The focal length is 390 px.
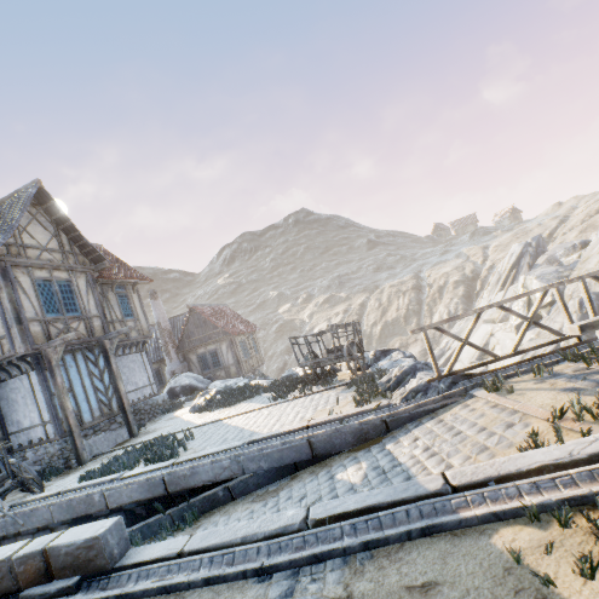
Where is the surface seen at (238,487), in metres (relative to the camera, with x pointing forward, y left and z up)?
(7.27, 1.20, -3.71)

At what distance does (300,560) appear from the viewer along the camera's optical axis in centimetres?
329

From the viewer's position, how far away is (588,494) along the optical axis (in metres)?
3.10

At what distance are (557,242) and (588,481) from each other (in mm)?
53613

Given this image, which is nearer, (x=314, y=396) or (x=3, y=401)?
(x=314, y=396)

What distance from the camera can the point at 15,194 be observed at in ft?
45.5

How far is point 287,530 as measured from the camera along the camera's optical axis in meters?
3.76

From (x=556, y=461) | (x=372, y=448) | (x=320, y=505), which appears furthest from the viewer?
(x=372, y=448)

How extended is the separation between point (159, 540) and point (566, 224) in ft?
204

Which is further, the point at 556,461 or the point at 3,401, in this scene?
the point at 3,401

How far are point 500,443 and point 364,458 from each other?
7.23 feet

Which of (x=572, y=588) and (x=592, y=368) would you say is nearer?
(x=572, y=588)

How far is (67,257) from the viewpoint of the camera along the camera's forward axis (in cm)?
1454

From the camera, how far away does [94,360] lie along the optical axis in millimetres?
14289

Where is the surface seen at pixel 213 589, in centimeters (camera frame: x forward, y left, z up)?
(330, 79, -267)

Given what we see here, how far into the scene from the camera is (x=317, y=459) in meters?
7.07

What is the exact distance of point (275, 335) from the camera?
6742cm

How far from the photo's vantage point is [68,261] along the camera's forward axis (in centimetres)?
1451

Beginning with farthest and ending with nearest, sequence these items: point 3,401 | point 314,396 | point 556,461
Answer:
point 3,401 → point 314,396 → point 556,461

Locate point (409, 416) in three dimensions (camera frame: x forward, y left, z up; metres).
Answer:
(6.83, -1.92, -2.10)

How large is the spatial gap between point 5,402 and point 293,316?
63446 mm

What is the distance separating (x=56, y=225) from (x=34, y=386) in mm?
6316

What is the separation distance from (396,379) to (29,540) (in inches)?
286
